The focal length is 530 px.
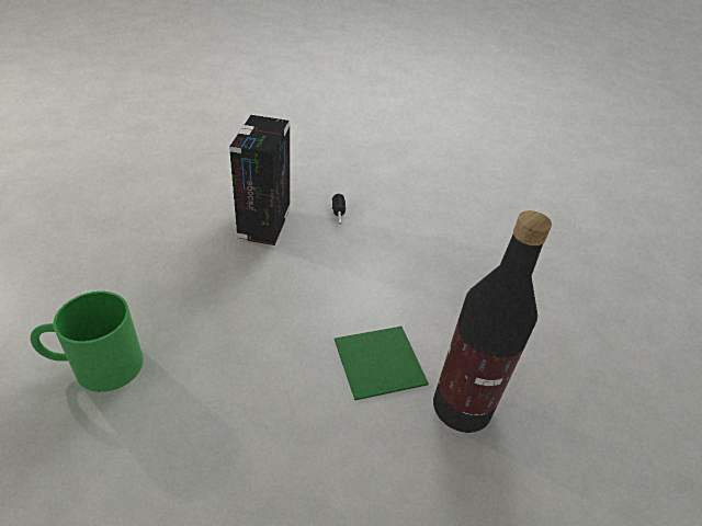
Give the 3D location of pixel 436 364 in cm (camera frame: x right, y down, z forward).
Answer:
(11.6, 13.9, 72.9)

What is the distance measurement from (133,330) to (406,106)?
894 mm

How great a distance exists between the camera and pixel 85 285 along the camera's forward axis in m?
0.787

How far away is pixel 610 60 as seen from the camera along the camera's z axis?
5.389 ft

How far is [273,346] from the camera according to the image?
0.730 m

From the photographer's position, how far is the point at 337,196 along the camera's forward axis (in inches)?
37.86

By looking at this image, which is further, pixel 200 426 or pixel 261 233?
pixel 261 233

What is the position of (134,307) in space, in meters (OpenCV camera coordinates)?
(-0.310, 0.064, 0.763)

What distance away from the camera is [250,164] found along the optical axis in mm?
786

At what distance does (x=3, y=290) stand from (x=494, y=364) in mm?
685

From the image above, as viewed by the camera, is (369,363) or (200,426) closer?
(200,426)

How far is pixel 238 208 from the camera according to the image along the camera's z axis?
84.4cm

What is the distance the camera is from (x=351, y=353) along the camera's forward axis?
0.727 metres

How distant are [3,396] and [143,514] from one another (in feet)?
0.797

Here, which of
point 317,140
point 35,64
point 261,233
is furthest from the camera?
point 35,64

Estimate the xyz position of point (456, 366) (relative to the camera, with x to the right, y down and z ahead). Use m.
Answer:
(0.118, 0.116, 0.596)

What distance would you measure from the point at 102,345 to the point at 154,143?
604 millimetres

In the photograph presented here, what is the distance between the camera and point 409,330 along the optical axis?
30.34 inches

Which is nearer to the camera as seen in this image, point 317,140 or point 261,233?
point 261,233

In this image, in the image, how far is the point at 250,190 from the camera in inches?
32.13

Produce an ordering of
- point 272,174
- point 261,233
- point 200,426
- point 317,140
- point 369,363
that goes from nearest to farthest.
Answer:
point 200,426 < point 369,363 < point 272,174 < point 261,233 < point 317,140

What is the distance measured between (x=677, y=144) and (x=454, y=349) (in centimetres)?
101.6

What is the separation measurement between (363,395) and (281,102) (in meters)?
0.826
